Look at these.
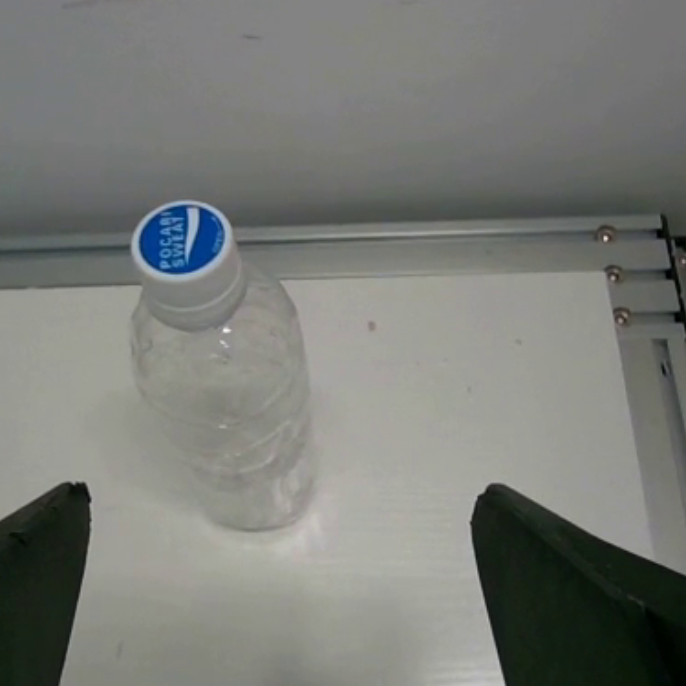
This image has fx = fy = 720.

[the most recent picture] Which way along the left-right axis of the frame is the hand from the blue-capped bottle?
right
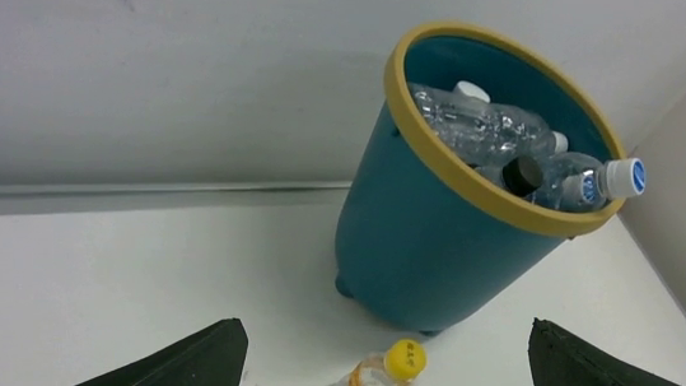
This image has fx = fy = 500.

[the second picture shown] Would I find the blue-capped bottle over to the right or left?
right
